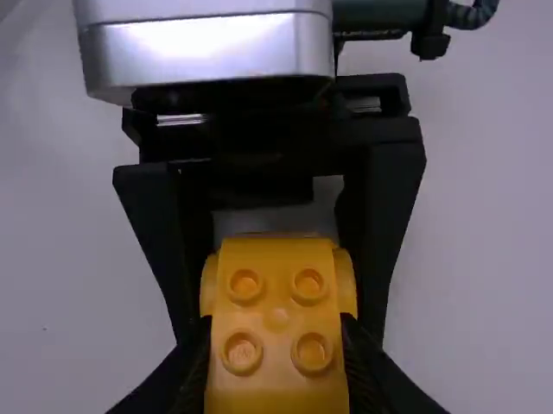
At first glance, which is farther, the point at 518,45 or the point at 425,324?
the point at 518,45

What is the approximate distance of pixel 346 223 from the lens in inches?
5.54

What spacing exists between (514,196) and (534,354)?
77mm

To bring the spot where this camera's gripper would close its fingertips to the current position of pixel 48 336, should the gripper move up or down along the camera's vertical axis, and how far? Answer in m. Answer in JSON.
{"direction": "down", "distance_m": 0.019}

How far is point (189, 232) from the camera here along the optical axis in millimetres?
116

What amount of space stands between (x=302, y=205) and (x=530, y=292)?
105 millimetres

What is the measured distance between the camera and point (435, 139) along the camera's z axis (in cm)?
19.2

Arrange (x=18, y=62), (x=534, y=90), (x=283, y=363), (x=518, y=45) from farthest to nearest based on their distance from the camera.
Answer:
(x=18, y=62)
(x=518, y=45)
(x=534, y=90)
(x=283, y=363)

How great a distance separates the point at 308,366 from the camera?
76 millimetres

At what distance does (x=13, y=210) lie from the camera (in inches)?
7.24

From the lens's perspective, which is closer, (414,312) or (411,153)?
(411,153)

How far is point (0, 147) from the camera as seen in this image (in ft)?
0.703

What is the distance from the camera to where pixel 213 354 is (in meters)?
0.078

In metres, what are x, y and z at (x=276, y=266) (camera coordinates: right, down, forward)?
(0.000, 0.015, 0.092)

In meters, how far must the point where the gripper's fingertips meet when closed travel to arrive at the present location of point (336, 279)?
0.022

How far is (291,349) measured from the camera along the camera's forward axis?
3.12 inches

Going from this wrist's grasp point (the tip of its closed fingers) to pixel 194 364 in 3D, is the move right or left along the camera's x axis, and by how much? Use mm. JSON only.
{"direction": "left", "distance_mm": 17}

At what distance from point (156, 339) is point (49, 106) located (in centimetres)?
19.3

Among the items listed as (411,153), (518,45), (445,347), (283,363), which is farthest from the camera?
(518,45)

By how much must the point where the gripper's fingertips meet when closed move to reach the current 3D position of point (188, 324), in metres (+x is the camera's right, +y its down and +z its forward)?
(-0.030, 0.003, 0.018)

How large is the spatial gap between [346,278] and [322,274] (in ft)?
0.045

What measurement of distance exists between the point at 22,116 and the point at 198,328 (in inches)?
9.29

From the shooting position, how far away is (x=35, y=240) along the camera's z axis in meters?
0.172

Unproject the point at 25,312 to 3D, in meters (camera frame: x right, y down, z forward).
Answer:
(-0.113, 0.046, 0.150)

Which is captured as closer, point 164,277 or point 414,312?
point 164,277

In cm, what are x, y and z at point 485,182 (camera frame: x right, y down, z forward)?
(10.7, -1.5, 17.3)

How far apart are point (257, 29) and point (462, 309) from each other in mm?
135
